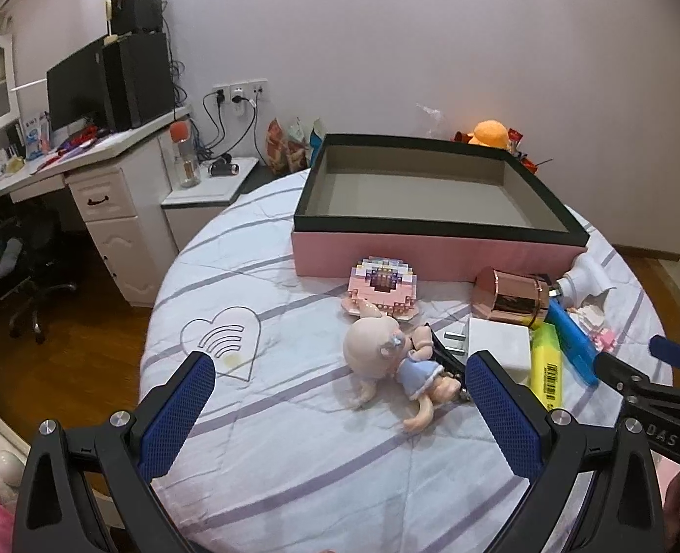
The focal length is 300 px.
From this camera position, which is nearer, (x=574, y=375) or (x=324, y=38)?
(x=574, y=375)

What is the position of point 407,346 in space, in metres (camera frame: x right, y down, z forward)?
(0.040, 0.042, 0.174)

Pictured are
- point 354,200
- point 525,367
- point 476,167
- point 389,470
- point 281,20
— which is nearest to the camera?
point 389,470

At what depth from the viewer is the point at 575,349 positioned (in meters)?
0.180

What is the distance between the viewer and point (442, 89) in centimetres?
99.7

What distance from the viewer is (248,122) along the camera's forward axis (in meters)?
1.123

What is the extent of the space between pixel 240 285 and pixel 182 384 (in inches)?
6.88

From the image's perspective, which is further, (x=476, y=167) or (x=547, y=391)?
(x=476, y=167)

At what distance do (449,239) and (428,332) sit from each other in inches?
3.71

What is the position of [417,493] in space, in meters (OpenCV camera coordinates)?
(0.043, 0.120, 0.131)

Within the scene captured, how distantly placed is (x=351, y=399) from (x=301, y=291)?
103 mm

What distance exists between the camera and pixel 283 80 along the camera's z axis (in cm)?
101.8

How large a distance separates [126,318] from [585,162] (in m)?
2.384

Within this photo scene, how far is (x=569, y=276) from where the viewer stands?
0.725 ft

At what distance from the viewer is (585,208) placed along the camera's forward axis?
128.4 centimetres

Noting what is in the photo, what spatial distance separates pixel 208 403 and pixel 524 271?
287 mm

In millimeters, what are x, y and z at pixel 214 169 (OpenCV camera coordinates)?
(-503, -424, 1082)

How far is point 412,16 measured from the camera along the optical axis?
806 millimetres

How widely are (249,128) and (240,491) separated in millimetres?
1307

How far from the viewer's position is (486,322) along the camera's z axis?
199mm

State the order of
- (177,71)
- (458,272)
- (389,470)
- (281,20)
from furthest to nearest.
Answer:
(177,71), (281,20), (458,272), (389,470)

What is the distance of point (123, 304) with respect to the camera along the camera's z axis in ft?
3.882

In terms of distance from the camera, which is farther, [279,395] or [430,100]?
[430,100]
